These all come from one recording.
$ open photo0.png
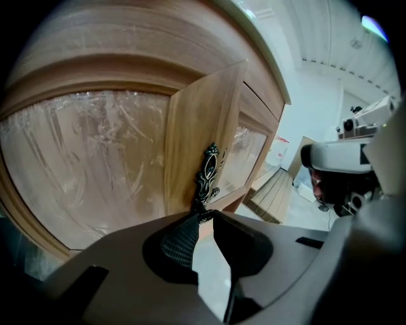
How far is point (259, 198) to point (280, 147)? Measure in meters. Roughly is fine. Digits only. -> 1.25
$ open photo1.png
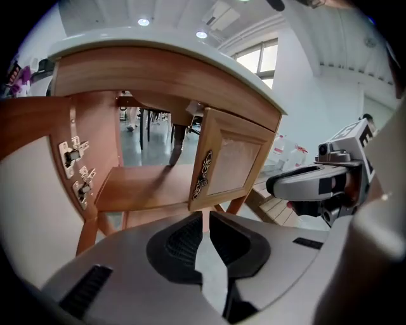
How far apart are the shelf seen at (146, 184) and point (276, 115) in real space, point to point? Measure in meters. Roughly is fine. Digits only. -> 0.50
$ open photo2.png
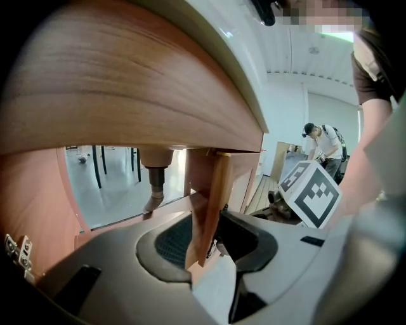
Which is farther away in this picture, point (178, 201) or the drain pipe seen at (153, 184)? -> point (178, 201)
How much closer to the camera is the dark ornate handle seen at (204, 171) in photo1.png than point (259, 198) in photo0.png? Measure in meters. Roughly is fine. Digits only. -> 0.60
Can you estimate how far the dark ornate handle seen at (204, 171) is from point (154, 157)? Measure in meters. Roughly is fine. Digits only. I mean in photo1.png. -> 0.73
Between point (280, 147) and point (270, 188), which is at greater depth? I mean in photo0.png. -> point (280, 147)
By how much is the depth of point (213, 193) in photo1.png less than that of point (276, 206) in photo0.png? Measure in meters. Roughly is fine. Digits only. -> 0.46
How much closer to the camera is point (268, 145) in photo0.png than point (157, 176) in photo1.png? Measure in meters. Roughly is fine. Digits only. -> 0.08
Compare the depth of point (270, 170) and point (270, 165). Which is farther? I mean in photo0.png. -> point (270, 165)
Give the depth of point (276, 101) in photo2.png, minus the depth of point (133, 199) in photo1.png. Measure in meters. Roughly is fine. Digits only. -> 1.69
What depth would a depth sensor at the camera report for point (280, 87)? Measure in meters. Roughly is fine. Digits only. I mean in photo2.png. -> 1.77
